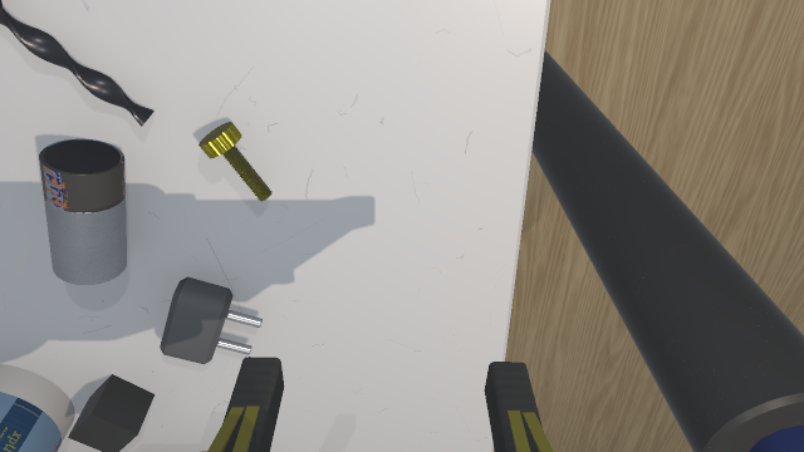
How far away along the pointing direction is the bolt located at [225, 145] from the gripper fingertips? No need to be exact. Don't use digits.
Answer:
eight centimetres
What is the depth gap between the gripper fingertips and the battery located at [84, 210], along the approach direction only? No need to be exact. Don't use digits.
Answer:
seven centimetres
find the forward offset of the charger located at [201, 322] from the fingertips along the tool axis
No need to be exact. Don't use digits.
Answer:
eight centimetres
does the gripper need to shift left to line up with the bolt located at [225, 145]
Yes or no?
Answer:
yes
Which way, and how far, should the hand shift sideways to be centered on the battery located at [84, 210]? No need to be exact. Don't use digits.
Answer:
left eleven centimetres
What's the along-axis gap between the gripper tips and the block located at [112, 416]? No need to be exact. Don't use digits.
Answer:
seven centimetres
